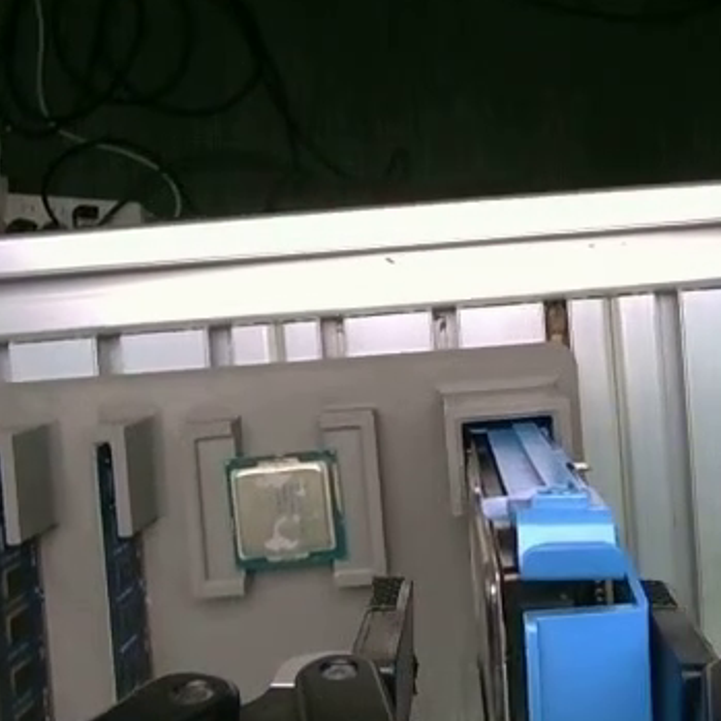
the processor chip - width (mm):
35
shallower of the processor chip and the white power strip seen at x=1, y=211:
processor chip
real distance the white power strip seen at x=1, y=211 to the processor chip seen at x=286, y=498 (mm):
1020
